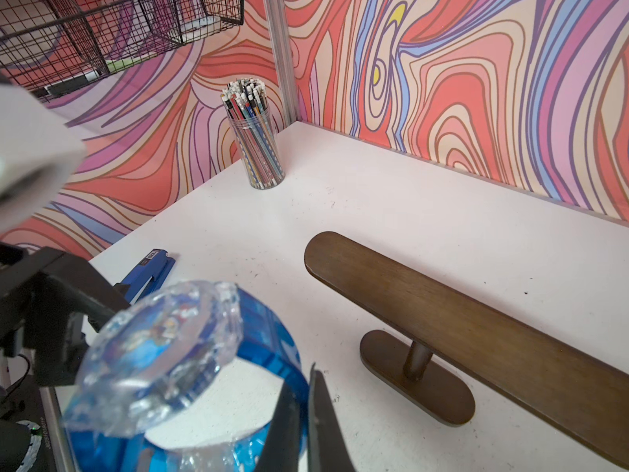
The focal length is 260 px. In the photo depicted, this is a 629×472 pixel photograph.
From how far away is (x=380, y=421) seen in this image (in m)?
0.292

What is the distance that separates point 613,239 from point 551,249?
0.293 ft

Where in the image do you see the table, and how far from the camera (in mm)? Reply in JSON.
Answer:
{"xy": [412, 195], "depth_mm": 516}

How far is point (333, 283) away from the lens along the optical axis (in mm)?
238

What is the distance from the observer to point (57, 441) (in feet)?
1.026

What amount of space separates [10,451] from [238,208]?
426 millimetres

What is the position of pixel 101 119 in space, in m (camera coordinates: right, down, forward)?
(-0.405, -0.206, 0.488)

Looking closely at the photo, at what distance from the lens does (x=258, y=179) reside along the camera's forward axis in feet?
1.881

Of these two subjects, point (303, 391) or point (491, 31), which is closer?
point (303, 391)

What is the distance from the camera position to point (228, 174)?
644 mm

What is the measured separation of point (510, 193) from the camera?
0.487m

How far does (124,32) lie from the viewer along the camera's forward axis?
44.9cm

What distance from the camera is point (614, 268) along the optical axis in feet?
1.229

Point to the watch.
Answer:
[159, 355]

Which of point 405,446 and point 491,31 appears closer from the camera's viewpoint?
point 405,446

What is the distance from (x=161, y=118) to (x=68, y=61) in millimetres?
167

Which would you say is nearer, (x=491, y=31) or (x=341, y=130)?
(x=491, y=31)

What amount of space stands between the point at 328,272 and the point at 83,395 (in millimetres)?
193

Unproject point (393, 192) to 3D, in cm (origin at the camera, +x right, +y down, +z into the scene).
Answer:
(15.6, -8.1, 52.9)
